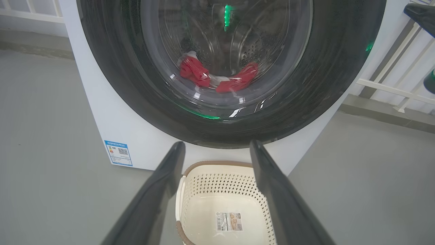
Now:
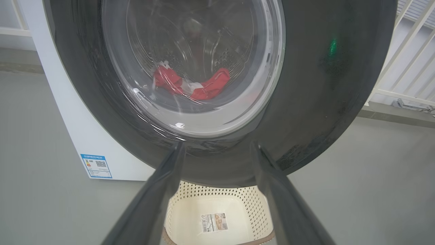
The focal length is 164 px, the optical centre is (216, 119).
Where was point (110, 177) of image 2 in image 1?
[131, 164]
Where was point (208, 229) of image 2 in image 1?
[222, 228]
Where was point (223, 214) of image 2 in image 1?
[238, 214]
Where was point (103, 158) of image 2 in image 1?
[125, 146]
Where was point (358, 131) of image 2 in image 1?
[390, 140]
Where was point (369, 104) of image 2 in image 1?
[404, 111]
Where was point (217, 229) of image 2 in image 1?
[231, 229]
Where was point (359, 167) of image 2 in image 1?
[388, 180]
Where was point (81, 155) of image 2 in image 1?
[105, 141]
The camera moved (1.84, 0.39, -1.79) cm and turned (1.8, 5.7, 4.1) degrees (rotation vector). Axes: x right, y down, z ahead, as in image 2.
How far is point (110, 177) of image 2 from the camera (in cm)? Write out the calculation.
Match in image 1: (131, 164)
Lens distortion: small
With the camera's turn undone = (131, 164) rotated by (-1.8, -5.7, -4.1) degrees = (112, 179)
Shift in x = 112 - 110 = 2 px, too small to triangulate
Depth ~ 53.7 cm
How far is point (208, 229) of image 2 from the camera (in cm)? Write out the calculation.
Match in image 1: (222, 228)
Lens distortion: small
With the camera's turn undone = (222, 228) rotated by (-1.8, -5.7, -4.1) degrees = (214, 235)
Shift in x = 214 - 208 = 6 px, too small to triangulate
Depth ~ 47.1 cm
